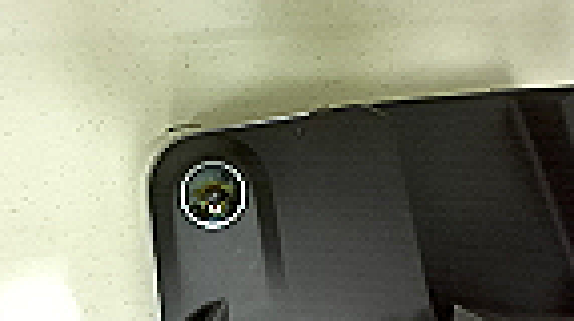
Could you check which is nearer to the camera, pixel (118,70) or pixel (315,302)?
pixel (315,302)
How far does the camera sit from pixel (218,278)?
11.3in
So how far is pixel (262,266) from pixel (218,278)?
1.4in
Which is farther from the spot the photo was taken from, pixel (262,266) or pixel (303,50)?
pixel (303,50)
Does the gap between the lens and pixel (399,314) exceed 7.1in?
yes
What's the length of the vector from pixel (315,302) to pixel (399,314)?
2.9in
